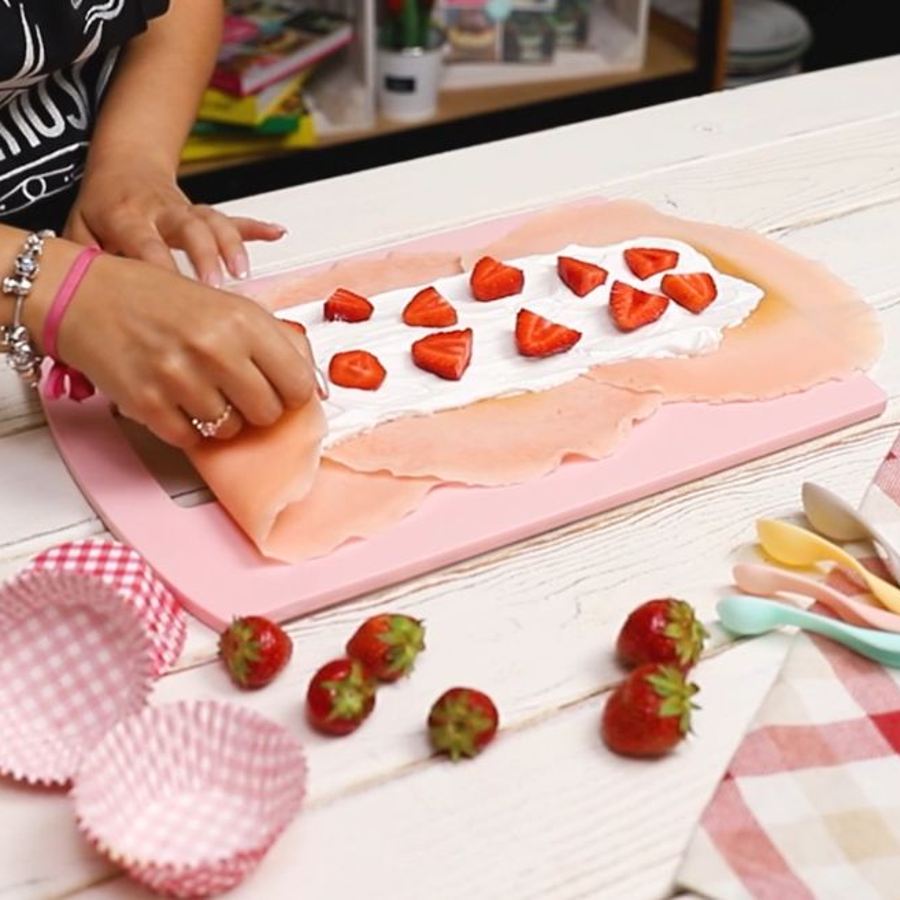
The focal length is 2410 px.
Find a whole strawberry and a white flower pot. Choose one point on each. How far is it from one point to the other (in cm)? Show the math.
Whole strawberry: pixel (648, 711), depth ≈ 80.9 cm
White flower pot: pixel (408, 82), depth ≈ 202.2 cm
Gap across the image ≈ 32.2 cm
Depth gap = 202.2 − 80.9 = 121.3 cm
Distance = √(gap across the image² + depth gap²) = √(32.2² + 121.3²) = 125.5 cm
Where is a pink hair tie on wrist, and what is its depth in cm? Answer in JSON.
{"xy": [56, 313], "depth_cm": 95.5}
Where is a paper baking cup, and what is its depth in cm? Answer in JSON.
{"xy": [44, 673], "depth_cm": 82.6}
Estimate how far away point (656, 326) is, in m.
1.028
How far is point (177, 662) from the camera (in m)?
0.867
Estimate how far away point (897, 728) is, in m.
0.820
